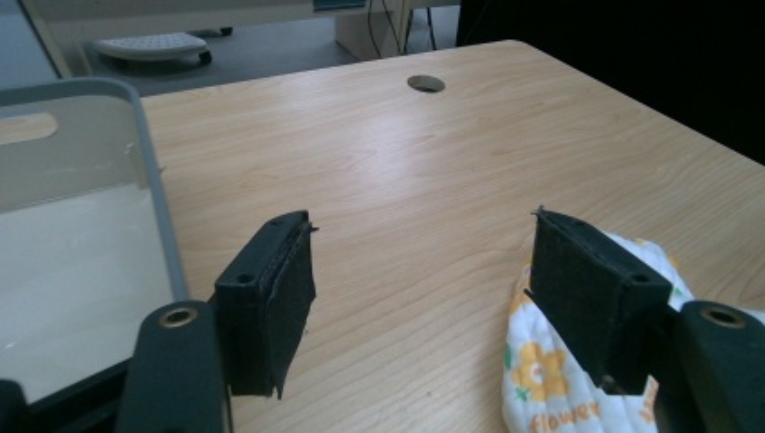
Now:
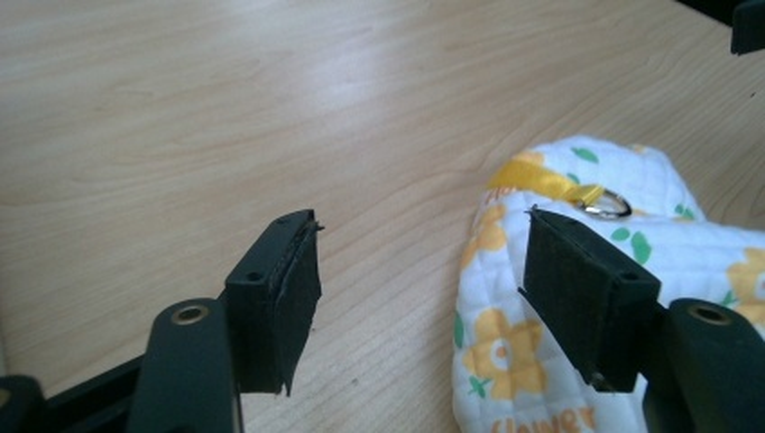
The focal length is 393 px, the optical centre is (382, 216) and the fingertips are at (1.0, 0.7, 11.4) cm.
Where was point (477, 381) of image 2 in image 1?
[521, 390]
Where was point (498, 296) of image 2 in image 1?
[536, 334]
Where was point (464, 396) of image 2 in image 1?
[511, 400]
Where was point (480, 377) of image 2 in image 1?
[523, 388]
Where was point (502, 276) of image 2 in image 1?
[538, 321]
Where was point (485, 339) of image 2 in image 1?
[526, 363]
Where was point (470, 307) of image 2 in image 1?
[516, 340]
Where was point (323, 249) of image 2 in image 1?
[402, 299]
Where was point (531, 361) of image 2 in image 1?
[558, 377]
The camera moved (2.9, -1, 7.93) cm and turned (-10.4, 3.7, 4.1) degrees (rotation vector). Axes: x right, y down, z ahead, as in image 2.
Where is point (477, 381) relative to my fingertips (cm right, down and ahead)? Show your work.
Same point in image 1: (521, 390)
Lens distortion: small
Corrected for the turn = (521, 390) rotated by (10.4, -3.7, -4.1) degrees = (495, 299)
Shift in y = 299 - 381 = -82 px
Pixels from centre = 299 - 216 = 83 px
Depth = (focal length · move down - pixels from centre · move ahead) / shift = (393 · (-1) - 83 · 7.93) / (-82) = (-393 - 658.19) / (-82) = -1051.19 / (-82) = 12.8 cm
Right of the camera = (x - centre x) · depth / focal length = (477 - 382) · 12.8 / 393 = 3.1 cm
Down from the camera = (y - centre y) · depth / focal length = (381 - 216) · 12.8 / 393 = 5.4 cm
Offset = (right, down, depth) - fingertips = (3.1, 5.4, 12.8) - (1.0, 0.7, 11.4) = (2.1, 4.7, 1.4) cm
If I closed now, would that point be between the fingertips? no
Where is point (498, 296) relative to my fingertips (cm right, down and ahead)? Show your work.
Same point in image 1: (536, 334)
Lens distortion: small
Corrected for the turn = (536, 334) rotated by (10.4, -3.7, -4.1) degrees = (508, 248)
Shift in y = 248 - 296 = -48 px
Pixels from centre = 248 - 216 = 32 px
Depth = (focal length · move down - pixels from centre · move ahead) / shift = (393 · (-1) - 32 · 7.93) / (-48) = (-393 - 253.76) / (-48) = -646.76 / (-48) = 13.5 cm
Right of the camera = (x - centre x) · depth / focal length = (498 - 382) · 13.5 / 393 = 4.0 cm
Down from the camera = (y - centre y) · depth / focal length = (296 - 216) · 13.5 / 393 = 2.7 cm
Offset = (right, down, depth) - fingertips = (4.0, 2.7, 13.5) - (1.0, 0.7, 11.4) = (3.0, 2.0, 2.1) cm
If I closed now, would that point be between the fingertips? no
